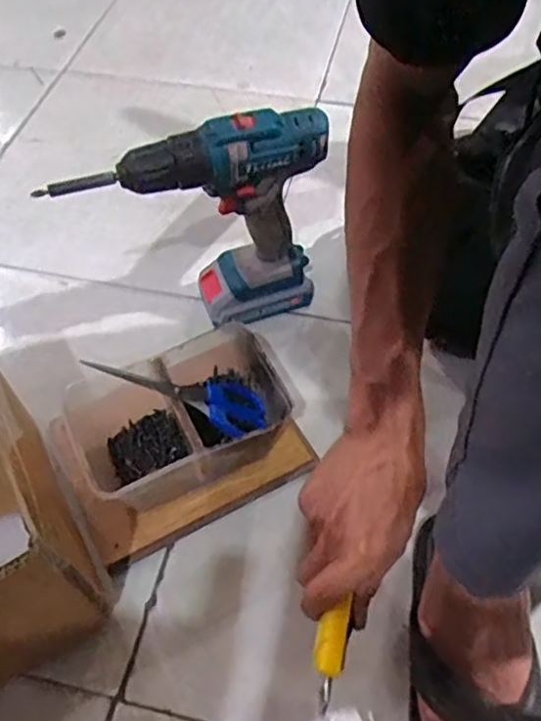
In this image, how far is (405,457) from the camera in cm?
41.3

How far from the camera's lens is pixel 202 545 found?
1.781 feet

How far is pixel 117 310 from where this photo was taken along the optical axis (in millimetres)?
701

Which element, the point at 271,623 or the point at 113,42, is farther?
the point at 113,42

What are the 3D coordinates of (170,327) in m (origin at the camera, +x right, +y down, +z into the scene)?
(-0.110, -0.036, 0.696)

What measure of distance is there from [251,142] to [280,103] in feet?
1.518

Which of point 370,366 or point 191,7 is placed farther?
point 191,7

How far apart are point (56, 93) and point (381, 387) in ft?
2.565

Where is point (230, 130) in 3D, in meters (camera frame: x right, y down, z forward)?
(-0.033, -0.192, 0.527)

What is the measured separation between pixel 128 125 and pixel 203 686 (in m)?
0.737

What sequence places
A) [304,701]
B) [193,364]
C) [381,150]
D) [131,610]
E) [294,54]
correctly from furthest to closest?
[294,54], [193,364], [131,610], [304,701], [381,150]

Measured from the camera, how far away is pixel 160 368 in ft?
1.799

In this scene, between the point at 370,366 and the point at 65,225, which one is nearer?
the point at 370,366

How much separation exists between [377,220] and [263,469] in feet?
0.851

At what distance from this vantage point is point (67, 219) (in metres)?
0.774

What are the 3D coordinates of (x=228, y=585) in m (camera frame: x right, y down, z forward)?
(-0.035, 0.187, 0.521)

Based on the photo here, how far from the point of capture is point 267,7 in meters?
1.066

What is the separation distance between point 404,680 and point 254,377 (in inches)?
10.89

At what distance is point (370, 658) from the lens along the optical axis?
0.483 metres

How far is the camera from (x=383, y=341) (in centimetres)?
42.1

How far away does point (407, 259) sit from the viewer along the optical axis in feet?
1.372

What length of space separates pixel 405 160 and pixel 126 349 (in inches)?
15.18

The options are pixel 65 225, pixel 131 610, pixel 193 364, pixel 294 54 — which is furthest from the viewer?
pixel 294 54
